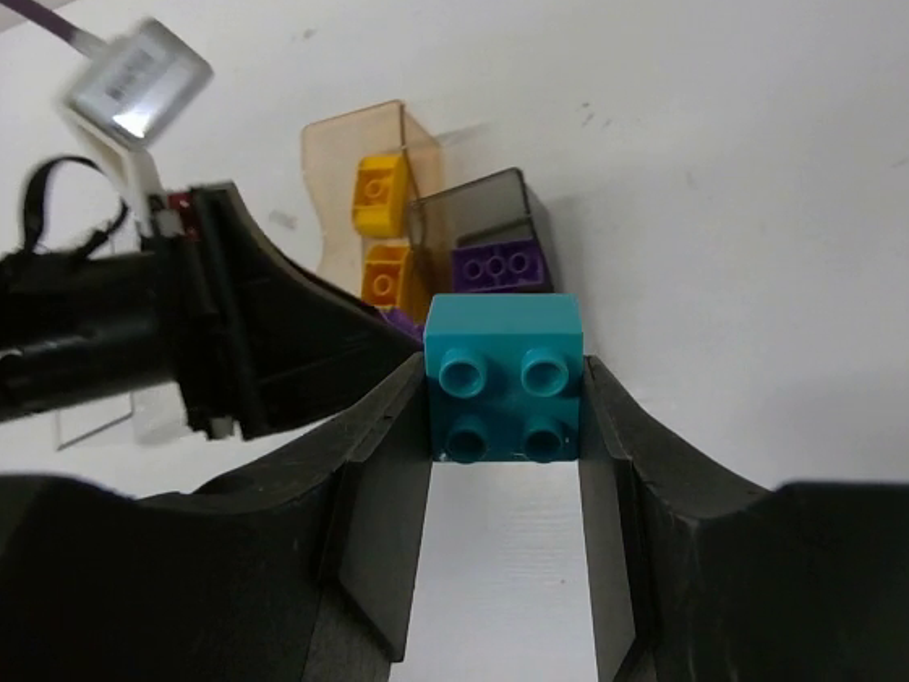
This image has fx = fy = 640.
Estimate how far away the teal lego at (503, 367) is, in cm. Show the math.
Physical size: about 3.7 cm
Endpoints: (503, 295), (503, 460)
Size in the image = 460 - 295 = 165 px
Depth = focal length * physical size / size in the image = 640 * 3.7 / 165 = 14.4 cm
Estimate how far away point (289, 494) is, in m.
0.07
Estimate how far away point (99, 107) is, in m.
0.22
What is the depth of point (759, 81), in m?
0.41
